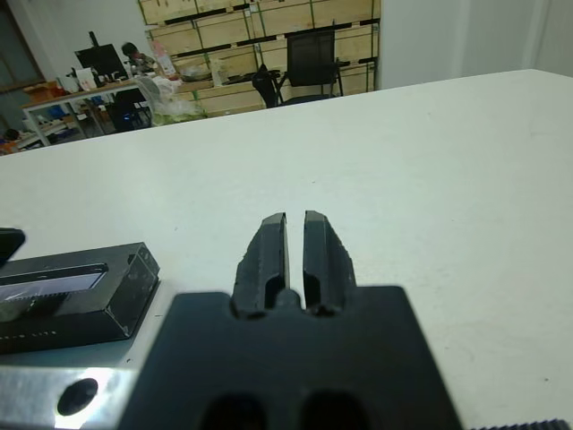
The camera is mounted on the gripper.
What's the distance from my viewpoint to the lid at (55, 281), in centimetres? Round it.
About 16 centimetres.
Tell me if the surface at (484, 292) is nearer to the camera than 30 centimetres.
Yes
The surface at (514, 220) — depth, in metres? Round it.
Somewhere near 0.19 metres.
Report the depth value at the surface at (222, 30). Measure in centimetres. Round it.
239 centimetres or so.
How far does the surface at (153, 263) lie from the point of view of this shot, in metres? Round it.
About 0.19 metres.
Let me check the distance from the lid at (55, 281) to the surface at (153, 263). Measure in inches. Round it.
That's roughly 2 inches.
